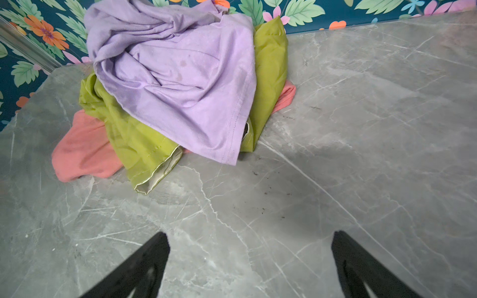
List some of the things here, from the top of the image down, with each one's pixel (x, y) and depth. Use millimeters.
- olive green cloth: [270, 41]; 246 mm
- lavender cloth: [188, 74]; 236 mm
- coral pink cloth: [287, 95]; 268 mm
- coral pink cloth: [86, 148]; 261 mm
- olive green cloth: [147, 156]; 214 mm

